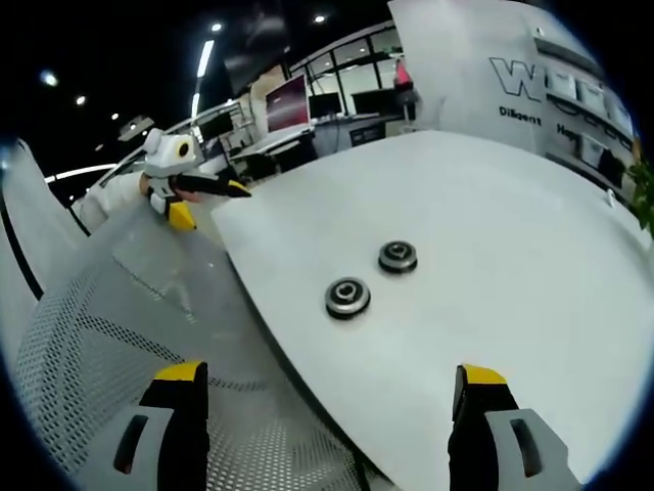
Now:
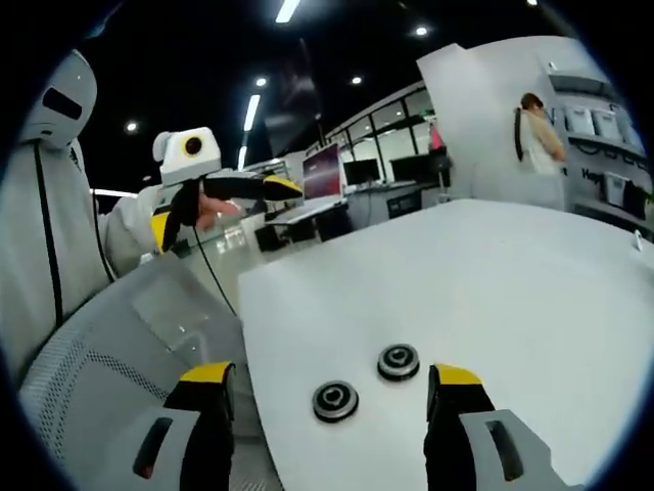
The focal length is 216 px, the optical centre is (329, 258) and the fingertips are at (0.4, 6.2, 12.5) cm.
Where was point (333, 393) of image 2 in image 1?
[345, 288]
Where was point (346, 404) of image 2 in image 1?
[359, 298]
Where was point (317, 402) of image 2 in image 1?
[330, 299]
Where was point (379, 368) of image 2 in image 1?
[380, 262]
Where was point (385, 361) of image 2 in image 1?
[386, 255]
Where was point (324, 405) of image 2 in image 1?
[338, 301]
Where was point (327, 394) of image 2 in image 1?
[340, 290]
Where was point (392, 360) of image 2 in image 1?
[393, 253]
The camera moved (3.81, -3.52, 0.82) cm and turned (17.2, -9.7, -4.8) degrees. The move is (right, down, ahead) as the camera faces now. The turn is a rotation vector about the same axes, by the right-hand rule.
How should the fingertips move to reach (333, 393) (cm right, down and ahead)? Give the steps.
Match in image 1: (345, 288)
Lens distortion: significant, but it mostly cancels in the depth
With the camera's turn undone = (345, 288) rotated by (-17.2, 9.7, 4.8) degrees = (380, 364)
Shift in x = 380 - 333 = 47 px
Pixels from centre = 380 - 329 = 51 px
Depth = (focal length * move right - pixels from centre * move ahead) / shift = (216 * 3.81 - 51 * 0.82) / 47 = (822.96 - 41.82) / 47 = 781.14 / 47 = 16.6 cm
Right of the camera ≈ 0.3 cm
Down from the camera ≈ 12.0 cm
Offset = (right, down, depth) - fingertips = (0.3, 12.0, 16.6) - (0.4, 6.2, 12.5) = (-0.1, 5.8, 4.1) cm
If I closed now, would that point be between the fingertips? no
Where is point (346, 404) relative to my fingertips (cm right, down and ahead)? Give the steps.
Match in image 1: (359, 298)
Lens distortion: significant, but it mostly cancels in the depth
With the camera's turn undone = (359, 298) rotated by (-17.2, 9.7, 4.8) degrees = (397, 379)
Shift in x = 397 - 346 = 51 px
Pixels from centre = 397 - 329 = 68 px
Depth = (focal length * move right - pixels from centre * move ahead) / shift = (216 * 3.81 - 68 * 0.82) / 51 = (822.96 - 55.76) / 51 = 767.2 / 51 = 15.0 cm
Right of the camera ≈ 1.3 cm
Down from the camera ≈ 12.2 cm
Offset = (right, down, depth) - fingertips = (1.3, 12.2, 15.0) - (0.4, 6.2, 12.5) = (0.9, 6.0, 2.5) cm
If I closed now, would that point be between the fingertips? no
